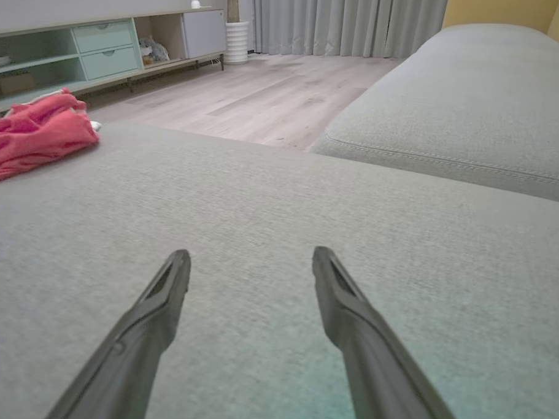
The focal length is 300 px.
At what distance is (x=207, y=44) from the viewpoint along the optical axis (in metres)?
2.627

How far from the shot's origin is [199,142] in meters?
0.365

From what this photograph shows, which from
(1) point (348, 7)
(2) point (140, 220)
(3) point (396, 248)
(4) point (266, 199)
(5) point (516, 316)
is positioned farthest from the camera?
(1) point (348, 7)

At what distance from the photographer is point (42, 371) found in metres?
0.117

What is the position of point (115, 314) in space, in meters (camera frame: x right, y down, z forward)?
(-0.083, 0.053, 0.142)

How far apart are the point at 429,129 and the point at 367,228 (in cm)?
32.5

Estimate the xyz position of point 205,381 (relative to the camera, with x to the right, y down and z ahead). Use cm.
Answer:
(-2.9, 7.0, 11.4)

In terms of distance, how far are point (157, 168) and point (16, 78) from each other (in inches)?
83.35

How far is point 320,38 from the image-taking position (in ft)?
11.329

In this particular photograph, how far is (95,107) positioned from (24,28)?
0.557m

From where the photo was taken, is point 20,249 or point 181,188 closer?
point 20,249

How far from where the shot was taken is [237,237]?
192 millimetres

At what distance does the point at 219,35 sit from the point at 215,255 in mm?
3030

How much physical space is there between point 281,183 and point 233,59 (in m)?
3.267

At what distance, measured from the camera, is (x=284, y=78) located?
254.9 centimetres

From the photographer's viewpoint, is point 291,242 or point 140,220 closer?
point 291,242

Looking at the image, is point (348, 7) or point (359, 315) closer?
point (359, 315)

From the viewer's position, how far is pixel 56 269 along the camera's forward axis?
0.170 meters

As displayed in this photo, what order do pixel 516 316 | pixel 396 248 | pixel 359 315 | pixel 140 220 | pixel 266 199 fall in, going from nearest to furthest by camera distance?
pixel 359 315 → pixel 516 316 → pixel 396 248 → pixel 140 220 → pixel 266 199

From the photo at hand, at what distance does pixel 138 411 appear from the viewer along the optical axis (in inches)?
2.31

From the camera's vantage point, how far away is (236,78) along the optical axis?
8.582ft

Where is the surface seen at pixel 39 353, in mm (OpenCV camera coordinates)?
(-112, 67, 124)

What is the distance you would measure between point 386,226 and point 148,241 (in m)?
0.155
